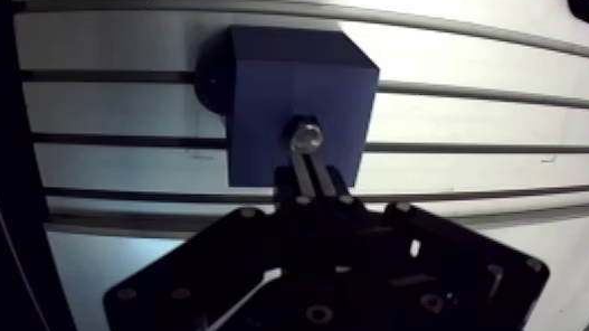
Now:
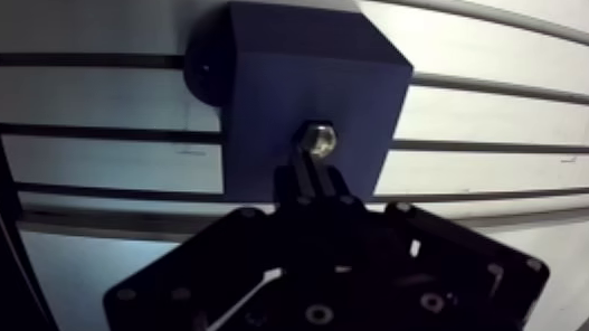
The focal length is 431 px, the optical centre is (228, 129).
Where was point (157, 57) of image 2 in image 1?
[171, 74]
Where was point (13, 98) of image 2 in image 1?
[46, 110]
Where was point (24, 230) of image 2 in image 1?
[50, 231]
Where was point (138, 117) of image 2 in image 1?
[155, 126]
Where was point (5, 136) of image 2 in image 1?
[37, 145]
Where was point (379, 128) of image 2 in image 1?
[356, 122]
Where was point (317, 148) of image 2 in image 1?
[305, 143]
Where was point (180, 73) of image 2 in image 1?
[191, 86]
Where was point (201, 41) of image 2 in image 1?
[209, 59]
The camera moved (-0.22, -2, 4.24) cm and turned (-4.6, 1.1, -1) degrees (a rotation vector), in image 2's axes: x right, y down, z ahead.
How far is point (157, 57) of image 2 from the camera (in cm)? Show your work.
In image 1: (171, 74)
Lens distortion: small
Corrected for the turn = (171, 74) rotated by (4.6, -1.1, 1) degrees = (163, 37)
Disparity in y = 37 − 57 = -20 px
Pixels from centre = 37 − 129 = -92 px
Depth = (focal length × move down − pixels from centre × move ahead) / disparity = (431 × (-2) − (-92) × 4.24) / (-20) = (-862 − (-390.08)) / (-20) = -471.92 / (-20) = 23.6 cm
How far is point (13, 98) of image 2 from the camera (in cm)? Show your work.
In image 1: (46, 110)
Lens distortion: too large to triangulate
Depth ≈ 24.6 cm
